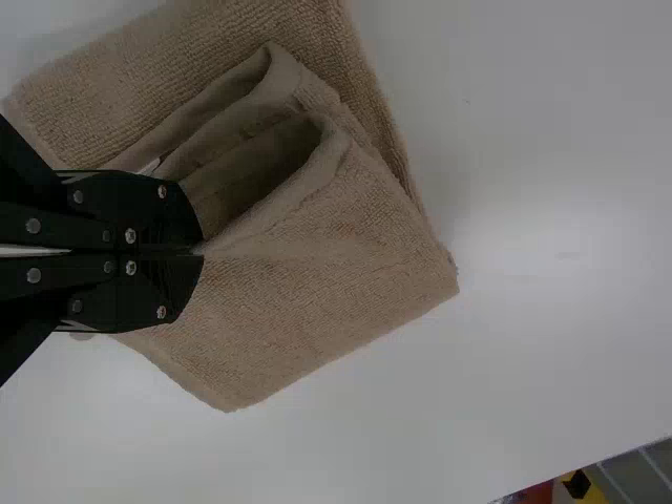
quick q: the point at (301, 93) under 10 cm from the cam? No.
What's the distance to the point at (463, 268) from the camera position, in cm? 31.2 cm from the camera.
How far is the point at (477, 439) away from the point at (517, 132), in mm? I'd say 306 mm.
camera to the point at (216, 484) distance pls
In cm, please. I'd say 37.3 cm.
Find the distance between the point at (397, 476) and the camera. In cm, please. Depth: 41.7 cm.
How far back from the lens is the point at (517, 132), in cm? 26.8 cm.
